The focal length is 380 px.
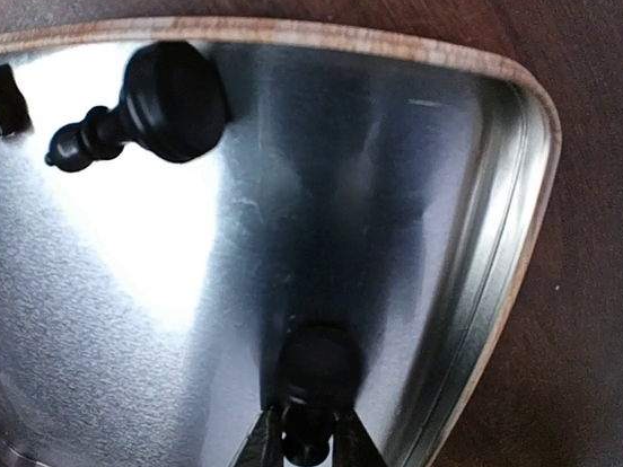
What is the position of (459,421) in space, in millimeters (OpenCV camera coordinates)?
(43, 54, 96)

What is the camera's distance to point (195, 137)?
0.179 ft

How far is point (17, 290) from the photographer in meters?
0.081

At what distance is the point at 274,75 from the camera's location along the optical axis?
61mm

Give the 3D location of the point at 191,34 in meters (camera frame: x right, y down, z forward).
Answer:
(-0.017, -0.028, 0.047)

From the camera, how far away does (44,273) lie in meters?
0.078

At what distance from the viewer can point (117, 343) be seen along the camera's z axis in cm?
8.6

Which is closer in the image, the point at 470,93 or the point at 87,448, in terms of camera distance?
the point at 470,93

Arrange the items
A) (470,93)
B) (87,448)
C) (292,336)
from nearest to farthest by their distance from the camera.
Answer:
(470,93) → (292,336) → (87,448)

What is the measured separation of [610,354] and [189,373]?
12.0 centimetres

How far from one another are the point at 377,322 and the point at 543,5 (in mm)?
73

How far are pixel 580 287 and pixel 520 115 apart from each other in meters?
0.048

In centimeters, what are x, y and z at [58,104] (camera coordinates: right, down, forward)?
(-5.1, -2.5, 6.2)

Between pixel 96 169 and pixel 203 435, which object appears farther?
pixel 203 435

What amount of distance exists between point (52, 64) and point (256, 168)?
0.047 m

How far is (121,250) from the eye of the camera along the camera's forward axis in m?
0.075

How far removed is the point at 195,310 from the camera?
0.080 m

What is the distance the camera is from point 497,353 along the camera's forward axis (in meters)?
0.085

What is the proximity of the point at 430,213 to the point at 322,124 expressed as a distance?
1.02 inches

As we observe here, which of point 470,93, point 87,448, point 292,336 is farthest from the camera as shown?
point 87,448

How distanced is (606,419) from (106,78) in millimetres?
180

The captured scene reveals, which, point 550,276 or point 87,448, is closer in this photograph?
point 550,276

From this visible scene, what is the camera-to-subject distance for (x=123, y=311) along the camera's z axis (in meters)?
0.081
